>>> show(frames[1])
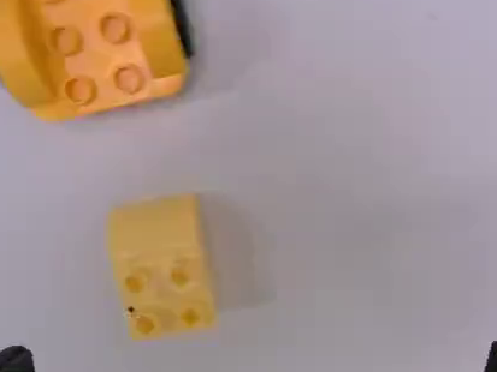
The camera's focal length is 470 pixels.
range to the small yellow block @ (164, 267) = 16.0 cm.
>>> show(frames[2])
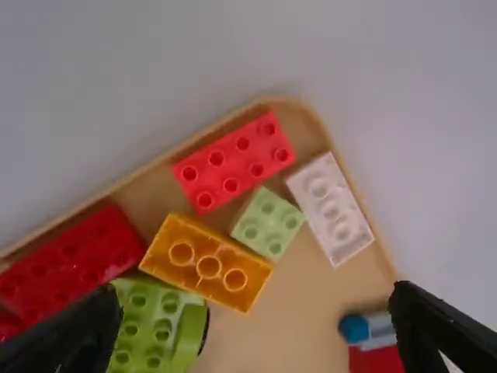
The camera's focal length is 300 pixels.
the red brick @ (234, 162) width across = 3.1 cm.
